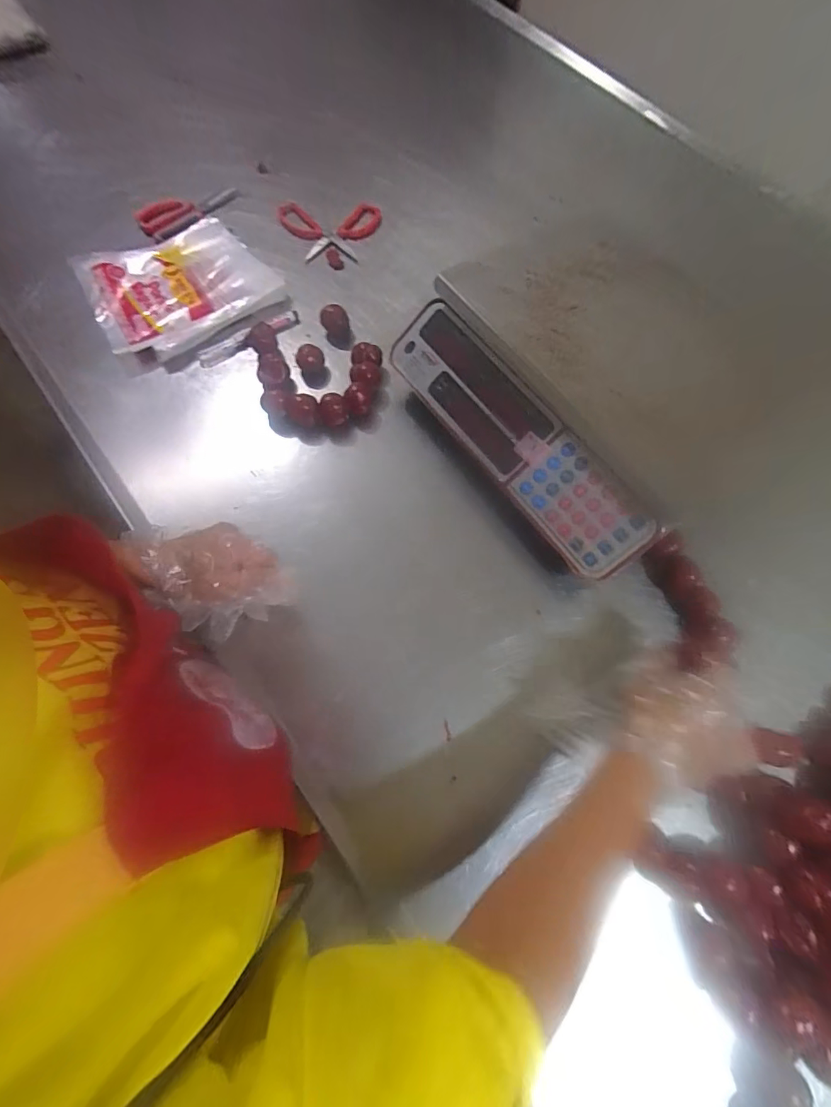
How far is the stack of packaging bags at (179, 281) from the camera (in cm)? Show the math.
Opposite edges: (111, 350), (279, 274)
Physical size parallel to the image plane ≈ 24.0 cm
Apparent size = √((279 − 111)² + (350 − 274)²) = 184 px
Focal length ≈ 460 px
Depth = focal length × physical size ÷ apparent size = 460 × 24.0 ÷ 184 = 60.0 cm
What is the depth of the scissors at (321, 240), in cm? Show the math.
Opposite edges: (277, 219), (382, 220)
Physical size parallel to the image plane ≈ 15.2 cm
Apparent size = √((382 − 277)² + (220 − 219)²) = 105 px
Depth = focal length × physical size ÷ apparent size = 460 × 15.2 ÷ 105 = 66.6 cm
